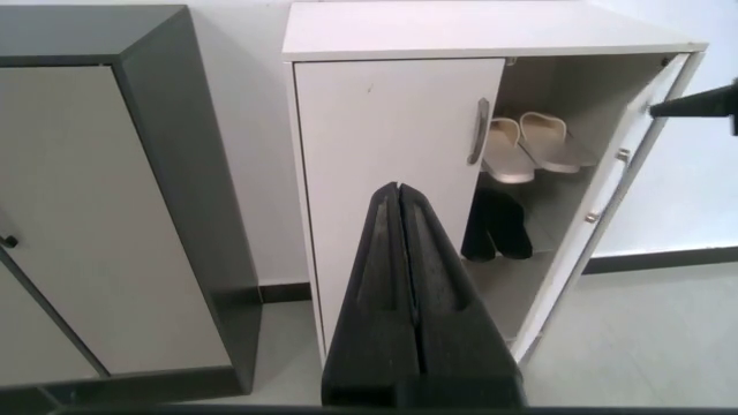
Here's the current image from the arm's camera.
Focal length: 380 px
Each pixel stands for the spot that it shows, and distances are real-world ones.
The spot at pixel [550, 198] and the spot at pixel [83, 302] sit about 93.8 cm from each other.
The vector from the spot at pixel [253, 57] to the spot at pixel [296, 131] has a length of 27.8 cm.
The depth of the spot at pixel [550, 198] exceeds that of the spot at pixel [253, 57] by 11.3 cm.
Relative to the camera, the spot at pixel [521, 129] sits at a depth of 72.5 cm.
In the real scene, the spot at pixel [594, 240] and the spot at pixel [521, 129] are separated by 26.0 cm, point to point.
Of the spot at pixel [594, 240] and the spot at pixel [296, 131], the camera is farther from the spot at pixel [594, 240].
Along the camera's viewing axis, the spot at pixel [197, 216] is 65.3 cm out.
